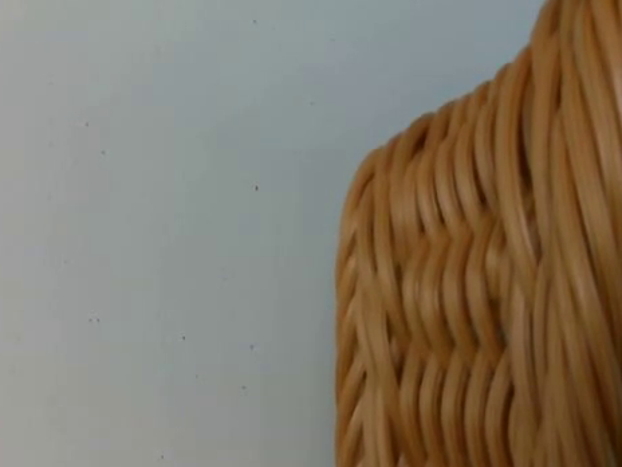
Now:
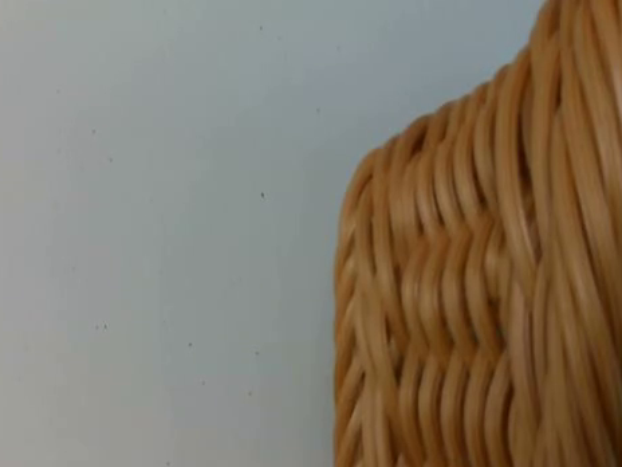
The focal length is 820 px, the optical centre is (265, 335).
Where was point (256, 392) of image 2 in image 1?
[254, 390]
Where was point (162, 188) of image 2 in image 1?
[160, 185]
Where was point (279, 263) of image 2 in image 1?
[277, 260]
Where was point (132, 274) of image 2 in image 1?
[129, 272]
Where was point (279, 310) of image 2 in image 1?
[277, 307]
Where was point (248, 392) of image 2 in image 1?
[246, 390]
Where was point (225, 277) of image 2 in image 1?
[223, 274]
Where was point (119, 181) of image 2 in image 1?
[116, 178]
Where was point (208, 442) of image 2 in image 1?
[206, 440]
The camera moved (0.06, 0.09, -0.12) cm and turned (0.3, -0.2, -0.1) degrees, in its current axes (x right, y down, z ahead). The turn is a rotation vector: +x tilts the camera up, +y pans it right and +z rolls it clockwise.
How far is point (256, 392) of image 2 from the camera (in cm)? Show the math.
Match in image 1: (254, 390)
Lens distortion: small
Corrected for the turn = (254, 390) rotated by (-0.3, 0.2, 0.1) degrees = (257, 394)
Shift in y = 394 - 392 = 2 px, too small to triangulate
Depth by eye ≈ 29.9 cm
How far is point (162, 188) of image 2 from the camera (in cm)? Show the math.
Match in image 1: (160, 185)
Lens distortion: small
Corrected for the turn = (160, 185) rotated by (-0.3, 0.2, 0.1) degrees = (163, 189)
Shift in x = 163 - 162 = 1 px, too small to triangulate
Depth by eye ≈ 28.5 cm
